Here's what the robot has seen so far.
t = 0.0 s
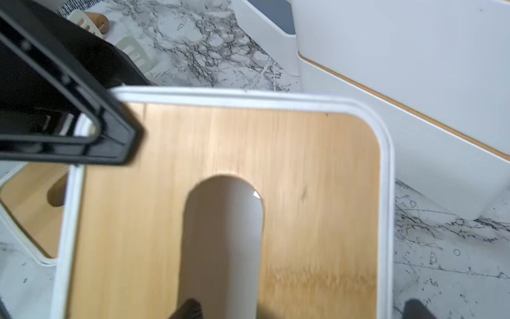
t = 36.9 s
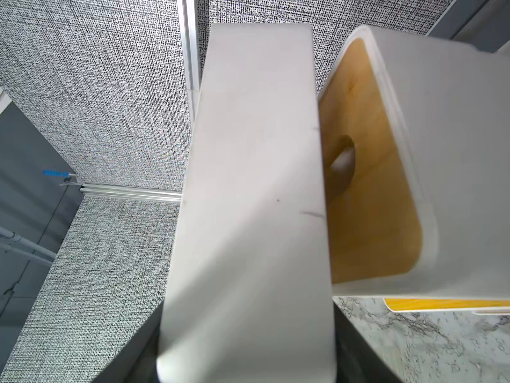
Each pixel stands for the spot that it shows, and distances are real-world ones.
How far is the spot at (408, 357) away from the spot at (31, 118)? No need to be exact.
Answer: 1072 mm
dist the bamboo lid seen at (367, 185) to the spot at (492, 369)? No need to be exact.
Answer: 416 mm
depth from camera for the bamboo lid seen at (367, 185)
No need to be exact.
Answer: 96 mm
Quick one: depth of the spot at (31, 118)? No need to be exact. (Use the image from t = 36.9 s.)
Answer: 582 mm
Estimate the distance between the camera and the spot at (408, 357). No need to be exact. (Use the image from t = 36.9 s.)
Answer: 440 mm
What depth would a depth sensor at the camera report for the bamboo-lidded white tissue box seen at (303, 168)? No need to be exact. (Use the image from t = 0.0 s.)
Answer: 104 mm
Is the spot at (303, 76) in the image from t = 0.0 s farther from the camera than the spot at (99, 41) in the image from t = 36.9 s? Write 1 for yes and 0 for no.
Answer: 0
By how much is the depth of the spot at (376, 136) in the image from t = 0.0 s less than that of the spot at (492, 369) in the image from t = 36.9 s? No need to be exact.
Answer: 211 mm
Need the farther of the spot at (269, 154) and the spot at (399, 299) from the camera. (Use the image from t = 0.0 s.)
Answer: The spot at (399, 299)
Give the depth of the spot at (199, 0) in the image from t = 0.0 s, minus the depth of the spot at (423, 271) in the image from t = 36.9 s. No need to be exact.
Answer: 522 mm
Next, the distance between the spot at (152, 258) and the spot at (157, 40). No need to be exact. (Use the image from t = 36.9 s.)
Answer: 637 mm
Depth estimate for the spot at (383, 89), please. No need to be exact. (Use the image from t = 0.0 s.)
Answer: 232 mm
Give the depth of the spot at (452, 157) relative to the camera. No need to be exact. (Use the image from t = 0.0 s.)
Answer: 220 mm
